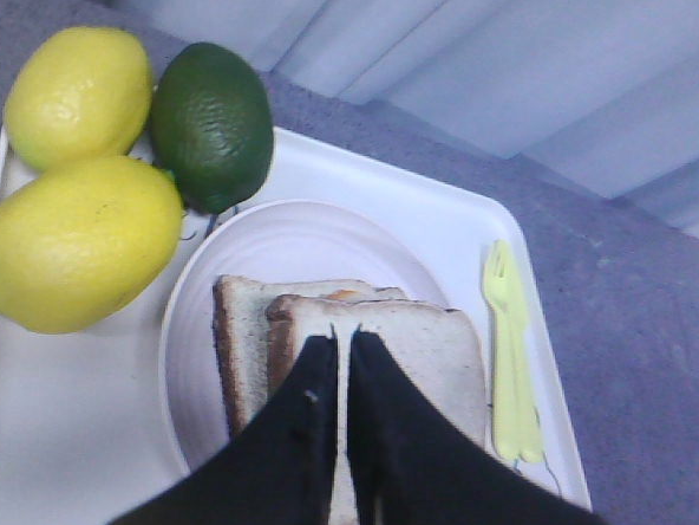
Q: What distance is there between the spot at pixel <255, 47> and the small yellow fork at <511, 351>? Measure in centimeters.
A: 28.3 centimeters
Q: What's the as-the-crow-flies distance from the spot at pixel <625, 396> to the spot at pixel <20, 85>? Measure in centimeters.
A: 50.8 centimeters
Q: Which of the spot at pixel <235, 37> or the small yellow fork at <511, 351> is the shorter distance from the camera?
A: the spot at pixel <235, 37>
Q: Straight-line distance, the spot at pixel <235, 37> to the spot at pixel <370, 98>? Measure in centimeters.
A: 12.9 centimeters
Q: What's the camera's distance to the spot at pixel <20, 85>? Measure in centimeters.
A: 24.6 centimeters
